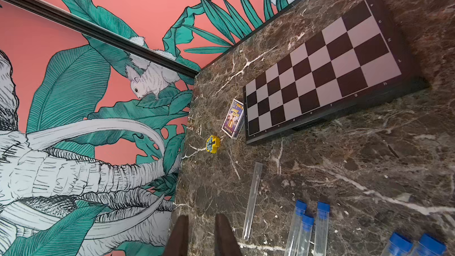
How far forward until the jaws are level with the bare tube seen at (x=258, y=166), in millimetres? Roughly 252 mm
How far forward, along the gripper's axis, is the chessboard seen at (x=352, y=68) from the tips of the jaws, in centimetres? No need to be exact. Roughly 21 cm
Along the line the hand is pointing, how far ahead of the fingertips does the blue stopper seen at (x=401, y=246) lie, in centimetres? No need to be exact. Roughly 6 cm
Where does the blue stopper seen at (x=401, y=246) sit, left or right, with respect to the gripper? Right
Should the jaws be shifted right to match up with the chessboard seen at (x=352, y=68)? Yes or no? Yes
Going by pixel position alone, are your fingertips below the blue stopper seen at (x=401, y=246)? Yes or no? No
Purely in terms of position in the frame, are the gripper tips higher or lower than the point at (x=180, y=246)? Higher
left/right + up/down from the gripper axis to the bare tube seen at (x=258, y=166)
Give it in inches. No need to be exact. Right by 5 in; down by 8 in
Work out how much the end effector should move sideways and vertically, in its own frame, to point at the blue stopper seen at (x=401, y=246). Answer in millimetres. Right by 215 mm; down by 124 mm
